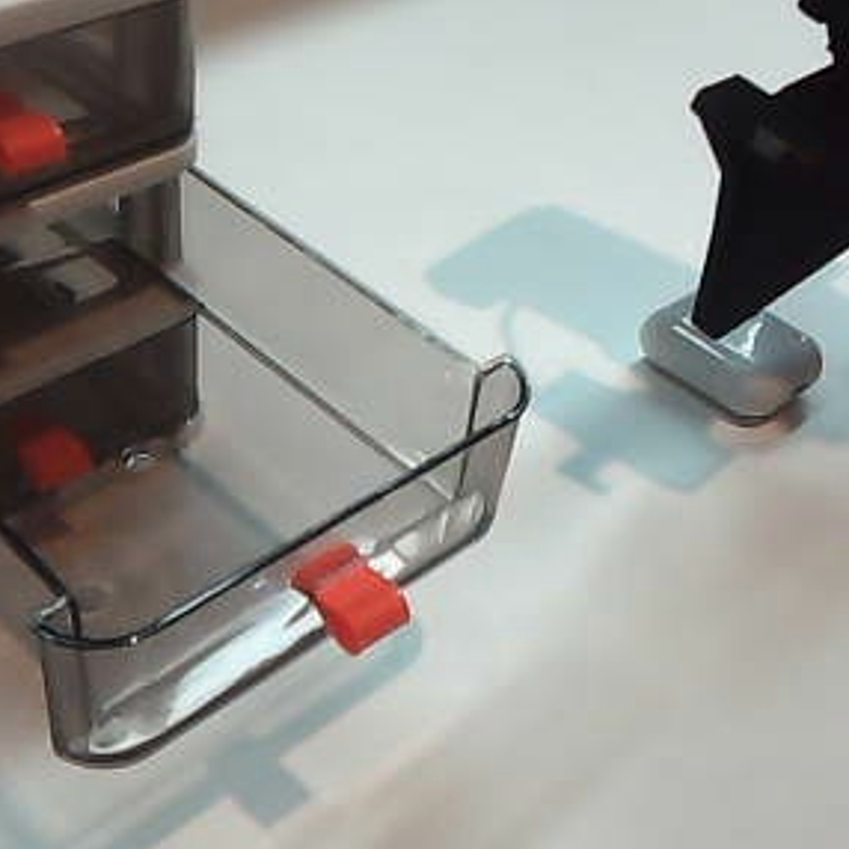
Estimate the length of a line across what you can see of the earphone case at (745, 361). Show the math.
True span ≈ 5.5 cm
Edges: (664, 308), (800, 397)
Apparent span = √((800 - 664)² + (397 - 308)²) = 163 px
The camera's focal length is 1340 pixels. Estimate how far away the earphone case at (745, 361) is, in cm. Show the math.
Distance from the camera = focal length × true span / apparent span = 1340 × 5.5 / 163 = 45.2 cm
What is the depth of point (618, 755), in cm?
35.0
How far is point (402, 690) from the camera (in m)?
0.36
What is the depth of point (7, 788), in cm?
33.2
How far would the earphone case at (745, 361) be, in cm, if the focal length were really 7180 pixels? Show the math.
Distance from the camera = focal length × true span / apparent span = 7180 × 5.5 / 163 = 242.3 cm
